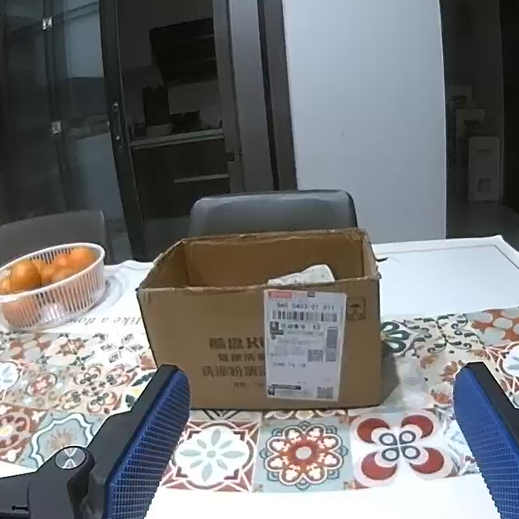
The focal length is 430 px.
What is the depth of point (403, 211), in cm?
166.5
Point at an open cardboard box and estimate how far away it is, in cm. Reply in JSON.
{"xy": [268, 322], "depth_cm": 38.9}
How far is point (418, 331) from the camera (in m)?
0.560
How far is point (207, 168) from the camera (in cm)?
346.9
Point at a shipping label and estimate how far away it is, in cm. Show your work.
Pixel: (304, 343)
Edge pixels: (264, 343), (342, 348)
Span in pixels = √((342 − 264)² + (348 − 343)²) = 78 px
Physical span ≈ 7.3 cm
Distance from the camera = focal length × physical span / span in pixels = 430 × 7.3 / 78 = 40.2 cm
